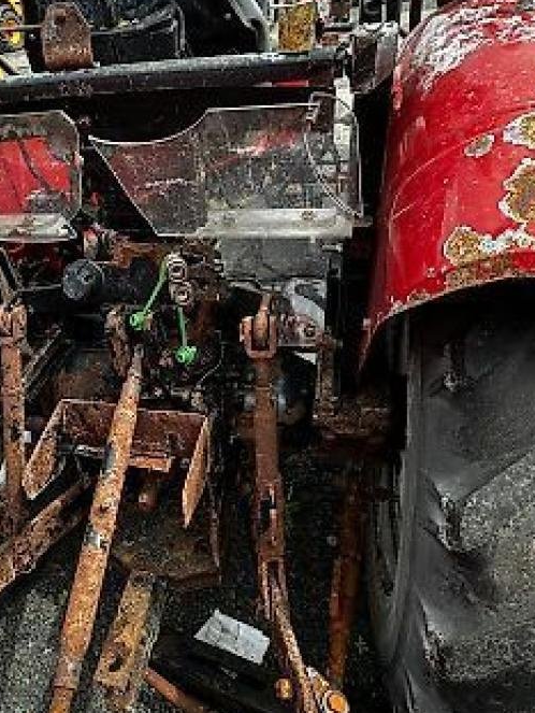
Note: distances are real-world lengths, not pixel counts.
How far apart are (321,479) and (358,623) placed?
57 centimetres

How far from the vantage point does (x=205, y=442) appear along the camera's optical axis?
1638mm

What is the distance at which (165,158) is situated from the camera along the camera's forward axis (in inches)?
60.3

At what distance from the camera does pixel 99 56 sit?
191cm

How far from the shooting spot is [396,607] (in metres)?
1.39

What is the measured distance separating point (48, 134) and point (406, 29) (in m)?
1.99

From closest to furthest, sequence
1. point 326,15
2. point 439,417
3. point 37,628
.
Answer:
point 439,417 → point 37,628 → point 326,15

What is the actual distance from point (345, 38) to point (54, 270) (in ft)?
3.06

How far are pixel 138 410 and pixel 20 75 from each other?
789 mm

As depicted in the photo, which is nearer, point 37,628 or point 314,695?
point 314,695

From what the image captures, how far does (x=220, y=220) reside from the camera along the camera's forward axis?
1.54m

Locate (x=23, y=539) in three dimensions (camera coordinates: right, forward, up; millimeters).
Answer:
(-535, 1574, -398)

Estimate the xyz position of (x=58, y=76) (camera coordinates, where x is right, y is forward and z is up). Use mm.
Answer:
(-425, 1443, 569)

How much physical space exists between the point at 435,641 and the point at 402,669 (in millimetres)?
210

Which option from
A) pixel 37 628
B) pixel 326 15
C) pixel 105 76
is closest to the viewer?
pixel 105 76

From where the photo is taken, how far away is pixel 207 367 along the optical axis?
5.92 ft

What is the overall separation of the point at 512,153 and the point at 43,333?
1.30m

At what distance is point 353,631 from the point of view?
6.70 feet

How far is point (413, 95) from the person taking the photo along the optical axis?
1.46 m

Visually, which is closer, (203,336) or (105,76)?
(105,76)

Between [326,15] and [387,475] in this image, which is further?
[326,15]

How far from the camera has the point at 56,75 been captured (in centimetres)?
146

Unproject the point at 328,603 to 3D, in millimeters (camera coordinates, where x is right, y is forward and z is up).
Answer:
(155, 2065, -665)
